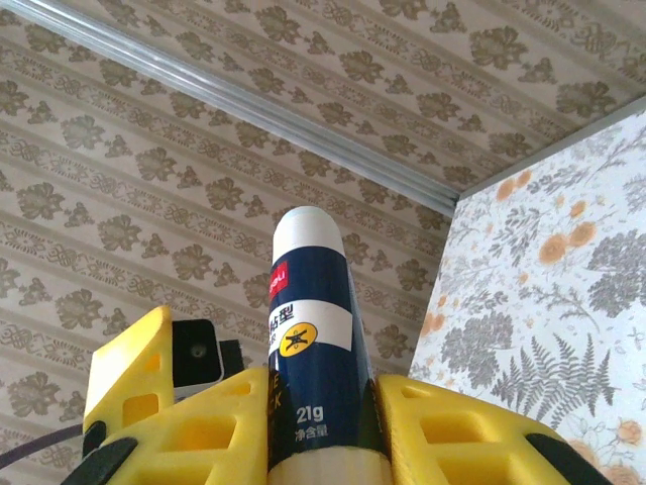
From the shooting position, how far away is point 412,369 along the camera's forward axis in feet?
2.255

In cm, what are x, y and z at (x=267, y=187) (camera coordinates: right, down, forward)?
(-11.3, -10.7, 77.4)

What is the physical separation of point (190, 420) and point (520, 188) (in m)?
0.628

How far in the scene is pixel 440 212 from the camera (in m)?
0.860

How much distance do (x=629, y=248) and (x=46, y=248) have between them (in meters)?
0.814

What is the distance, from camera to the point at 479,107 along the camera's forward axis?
592 mm

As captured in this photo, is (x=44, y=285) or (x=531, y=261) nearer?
(x=531, y=261)

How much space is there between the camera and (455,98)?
0.592 metres

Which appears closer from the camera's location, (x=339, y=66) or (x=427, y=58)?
(x=427, y=58)

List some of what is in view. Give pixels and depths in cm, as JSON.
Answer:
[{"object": "glue stick", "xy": [313, 333], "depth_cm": 9.0}]

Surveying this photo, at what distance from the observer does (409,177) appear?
831 mm

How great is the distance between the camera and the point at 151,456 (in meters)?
0.059

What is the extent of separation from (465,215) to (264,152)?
15.99 inches

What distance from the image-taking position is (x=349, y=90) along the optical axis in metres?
0.661

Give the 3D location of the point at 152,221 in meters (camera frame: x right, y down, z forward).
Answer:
(-0.311, -0.037, 0.707)

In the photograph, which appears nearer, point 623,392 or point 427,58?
point 623,392

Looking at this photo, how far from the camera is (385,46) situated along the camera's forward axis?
0.551 meters

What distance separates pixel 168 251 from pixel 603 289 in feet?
2.110
